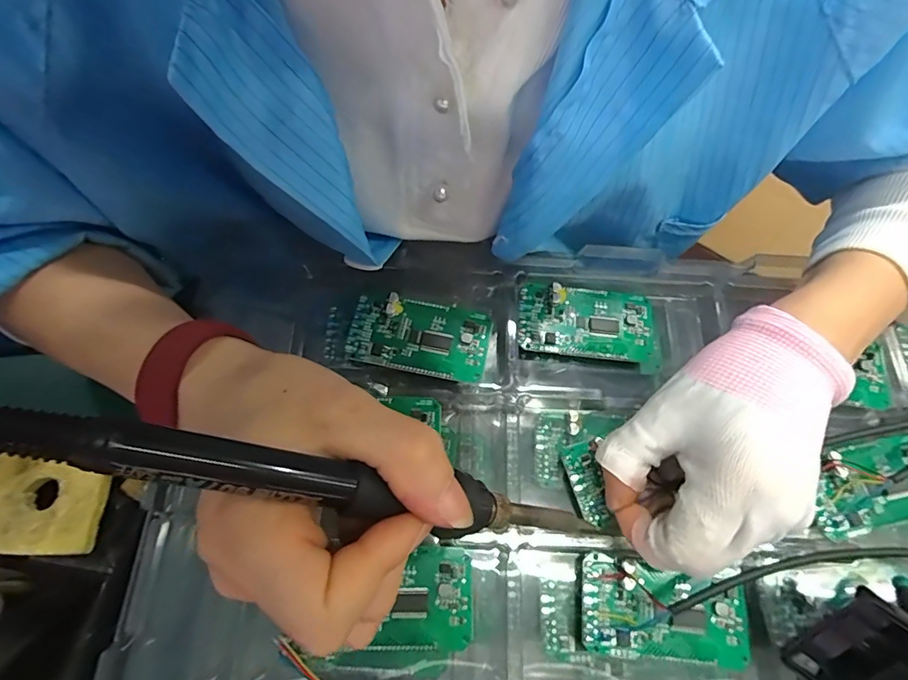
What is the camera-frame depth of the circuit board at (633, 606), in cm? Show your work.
Opposite edges: (579, 602), (748, 620)
True size parallel to the image plane ≈ 7.6 cm
Apparent size = √((748 − 579)² + (620 − 602)²) = 170 px
Focal length ≈ 480 px
Distance from the camera = focal length × true size ÷ apparent size = 480 × 7.6 ÷ 170 = 21.5 cm
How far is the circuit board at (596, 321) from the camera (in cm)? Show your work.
Opposite edges: (518, 313), (657, 336)
True size parallel to the image plane ≈ 7.8 cm
Apparent size = √((657 − 518)² + (336 − 313)²) = 141 px
Distance from the camera = focal length × true size ÷ apparent size = 480 × 7.8 ÷ 141 = 26.6 cm
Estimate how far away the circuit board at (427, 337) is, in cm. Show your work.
Opposite edges: (350, 323), (488, 351)
True size parallel to the image plane ≈ 7.5 cm
Apparent size = √((488 − 350)² + (351 − 323)²) = 141 px
Distance from the camera = focal length × true size ÷ apparent size = 480 × 7.5 ÷ 141 = 25.5 cm
